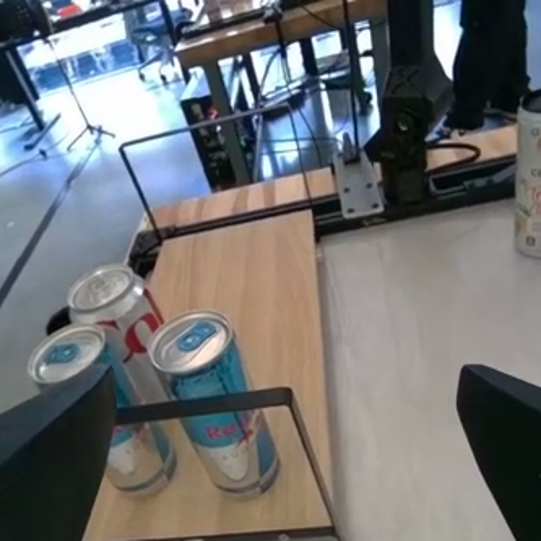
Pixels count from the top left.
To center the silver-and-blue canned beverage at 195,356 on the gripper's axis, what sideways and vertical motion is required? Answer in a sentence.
Move the gripper 3.5 centimetres to the left and 7.9 centimetres down.
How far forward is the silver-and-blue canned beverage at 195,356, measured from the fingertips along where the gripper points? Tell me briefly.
About 17.3 centimetres, forward only.
